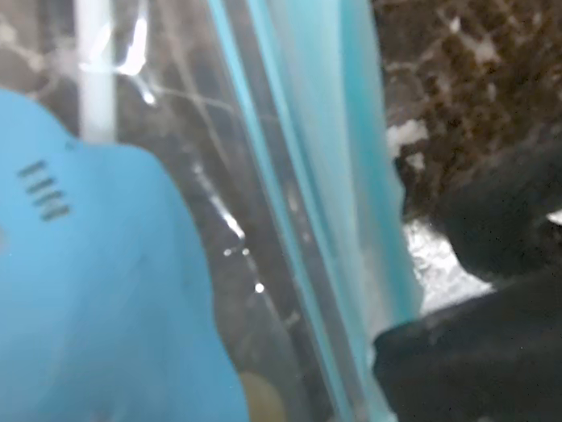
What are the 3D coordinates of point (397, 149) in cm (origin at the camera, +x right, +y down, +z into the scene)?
(2.0, -1.0, 8.8)

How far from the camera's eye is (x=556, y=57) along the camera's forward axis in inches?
3.39

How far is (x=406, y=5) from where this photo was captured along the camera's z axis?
8.1 cm

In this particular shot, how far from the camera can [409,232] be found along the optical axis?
0.092 metres

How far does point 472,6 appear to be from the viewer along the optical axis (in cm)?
8.2

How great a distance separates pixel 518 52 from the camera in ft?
0.280

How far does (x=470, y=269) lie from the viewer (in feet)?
0.283

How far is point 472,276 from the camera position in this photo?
0.088 meters

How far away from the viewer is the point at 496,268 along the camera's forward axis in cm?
8.3

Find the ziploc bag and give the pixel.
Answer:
[162,23]
